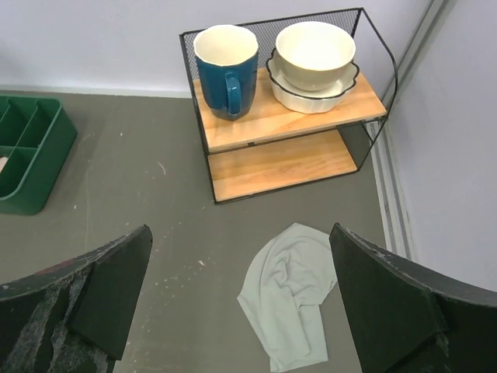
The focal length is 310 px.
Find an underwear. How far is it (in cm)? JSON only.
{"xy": [289, 291], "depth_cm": 49.6}
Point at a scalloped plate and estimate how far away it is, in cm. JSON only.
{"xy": [342, 93], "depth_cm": 43.9}
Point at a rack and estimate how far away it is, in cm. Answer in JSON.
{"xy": [287, 116], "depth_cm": 47.1}
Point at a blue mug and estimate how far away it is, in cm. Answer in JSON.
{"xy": [225, 61], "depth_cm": 38.9}
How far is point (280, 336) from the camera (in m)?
0.466
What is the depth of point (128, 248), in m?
0.118
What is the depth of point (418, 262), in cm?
54.3
